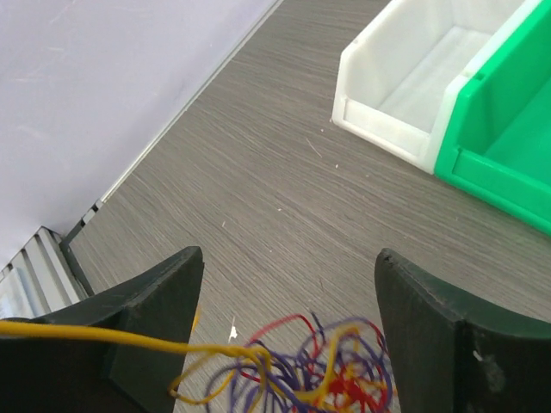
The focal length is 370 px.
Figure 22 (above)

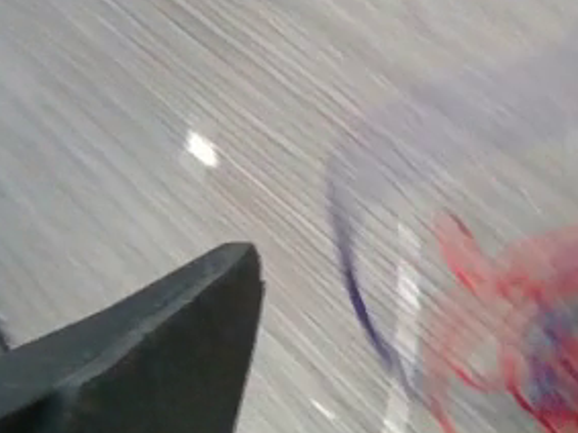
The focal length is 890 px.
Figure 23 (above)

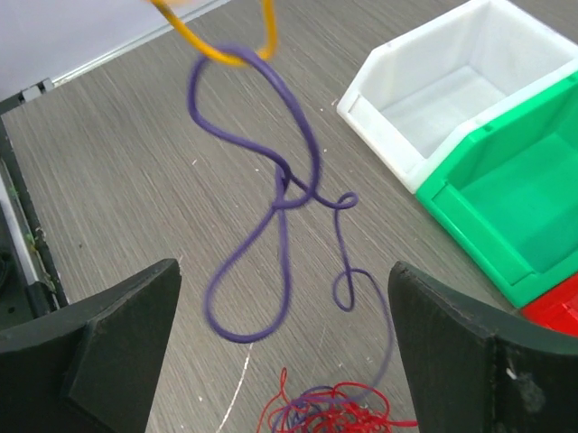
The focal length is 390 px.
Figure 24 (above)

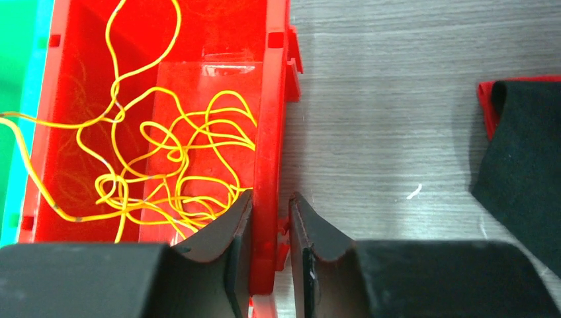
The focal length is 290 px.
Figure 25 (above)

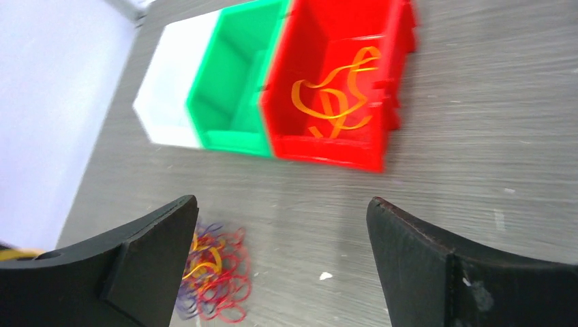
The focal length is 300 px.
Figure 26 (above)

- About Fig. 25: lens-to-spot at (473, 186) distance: 175 mm
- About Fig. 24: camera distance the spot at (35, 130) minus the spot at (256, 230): 103 mm
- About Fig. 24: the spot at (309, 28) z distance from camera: 499 mm
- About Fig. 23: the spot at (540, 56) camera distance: 269 mm
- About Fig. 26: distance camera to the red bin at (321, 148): 284 mm
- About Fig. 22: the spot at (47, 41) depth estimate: 507 mm
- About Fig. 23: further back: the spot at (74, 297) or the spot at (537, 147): The spot at (74, 297)
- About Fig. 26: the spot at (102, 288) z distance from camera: 74 mm
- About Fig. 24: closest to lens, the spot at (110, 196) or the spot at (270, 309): The spot at (270, 309)
